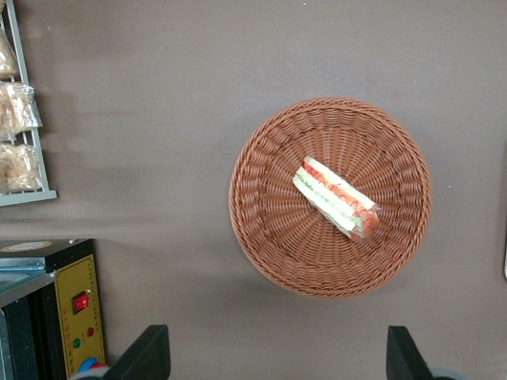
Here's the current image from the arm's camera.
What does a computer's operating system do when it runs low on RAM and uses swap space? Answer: It moves less-used data from memory to the storage drive to free up RAM.
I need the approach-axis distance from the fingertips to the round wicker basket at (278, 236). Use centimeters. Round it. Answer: Roughly 42 cm
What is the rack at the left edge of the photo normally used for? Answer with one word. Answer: Storage
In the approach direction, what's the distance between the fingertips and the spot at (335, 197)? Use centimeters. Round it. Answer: Roughly 33 cm
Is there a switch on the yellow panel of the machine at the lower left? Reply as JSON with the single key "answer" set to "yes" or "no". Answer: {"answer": "yes"}
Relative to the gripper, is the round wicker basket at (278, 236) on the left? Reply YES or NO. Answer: YES
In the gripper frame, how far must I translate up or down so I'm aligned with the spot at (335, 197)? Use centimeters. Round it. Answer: Up 2 cm
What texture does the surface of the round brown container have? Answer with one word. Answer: Woven
